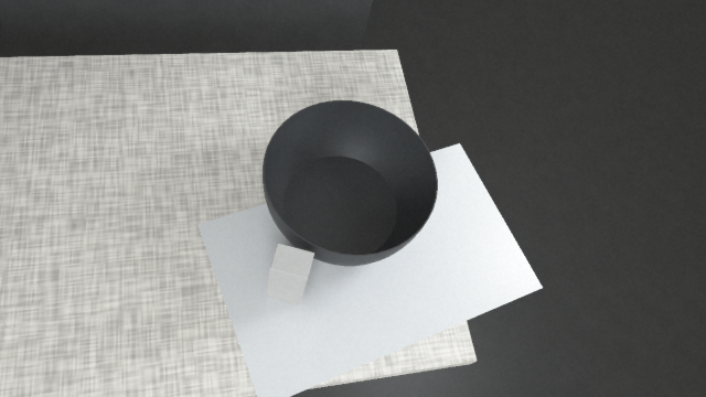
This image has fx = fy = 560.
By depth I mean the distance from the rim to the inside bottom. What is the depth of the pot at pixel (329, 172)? 0.103 meters
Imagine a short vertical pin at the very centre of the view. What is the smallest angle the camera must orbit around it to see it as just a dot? 28 deg
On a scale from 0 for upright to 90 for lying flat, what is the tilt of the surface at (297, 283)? 0 deg
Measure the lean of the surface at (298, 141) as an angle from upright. 20 deg
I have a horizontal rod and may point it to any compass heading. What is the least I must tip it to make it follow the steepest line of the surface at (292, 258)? 0 deg
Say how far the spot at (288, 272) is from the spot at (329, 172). 0.242 meters
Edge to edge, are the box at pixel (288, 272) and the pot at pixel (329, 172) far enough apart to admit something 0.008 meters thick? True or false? true
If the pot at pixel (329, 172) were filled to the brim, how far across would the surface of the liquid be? 0.237 meters
